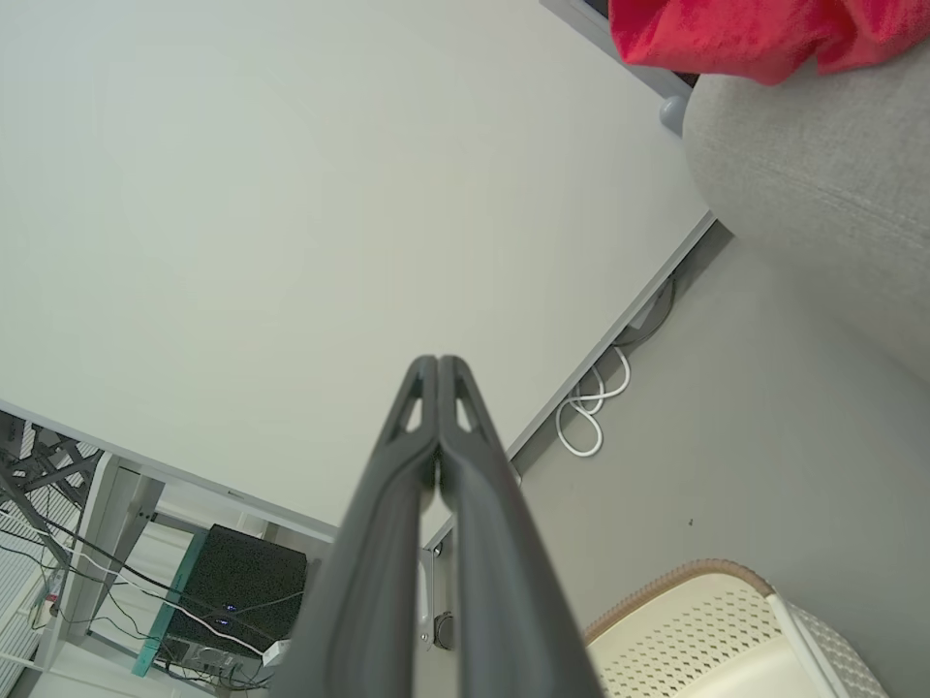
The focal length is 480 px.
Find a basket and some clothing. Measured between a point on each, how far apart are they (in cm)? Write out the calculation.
Basket: pixel (697, 619), depth ≈ 44.8 cm
Clothing: pixel (756, 34), depth ≈ 22.9 cm
Offset in the image plane ≈ 43.0 cm
Depth offset = 44.8 − 22.9 = 21.9 cm
Distance = √(offset in the image plane² + depth offset²) = √(43.0² + 21.9²) = 48.3 cm
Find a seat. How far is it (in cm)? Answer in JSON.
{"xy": [900, 194], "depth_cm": 20.1}
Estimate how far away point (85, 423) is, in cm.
85.0
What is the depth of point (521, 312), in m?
0.782
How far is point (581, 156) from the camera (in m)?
0.665
